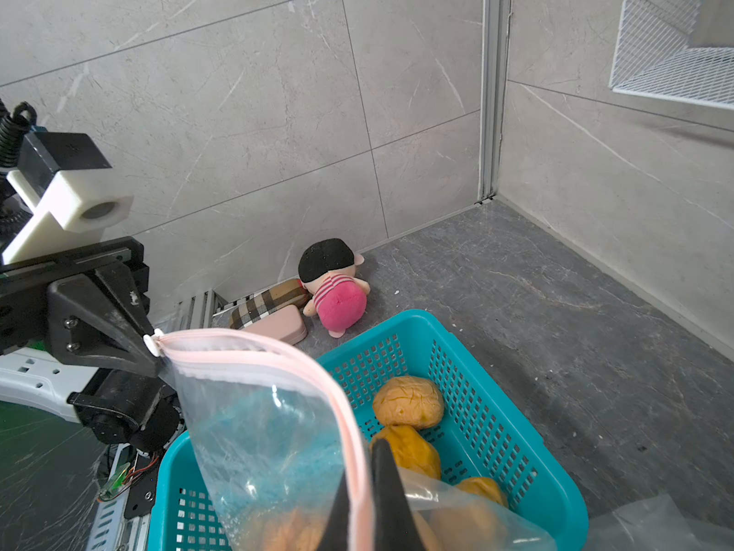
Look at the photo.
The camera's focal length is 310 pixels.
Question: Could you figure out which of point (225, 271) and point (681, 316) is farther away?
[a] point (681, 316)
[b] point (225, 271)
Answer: [b] point (225, 271)

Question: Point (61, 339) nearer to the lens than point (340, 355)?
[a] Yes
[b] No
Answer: [a] Yes

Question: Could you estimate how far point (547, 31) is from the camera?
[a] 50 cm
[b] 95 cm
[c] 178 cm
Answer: [a] 50 cm

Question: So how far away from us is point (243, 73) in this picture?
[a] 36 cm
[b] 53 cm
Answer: [b] 53 cm

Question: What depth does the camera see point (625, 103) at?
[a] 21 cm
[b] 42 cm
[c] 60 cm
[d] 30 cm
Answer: [b] 42 cm

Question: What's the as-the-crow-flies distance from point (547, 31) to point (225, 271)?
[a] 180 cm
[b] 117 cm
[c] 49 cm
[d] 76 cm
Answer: [d] 76 cm

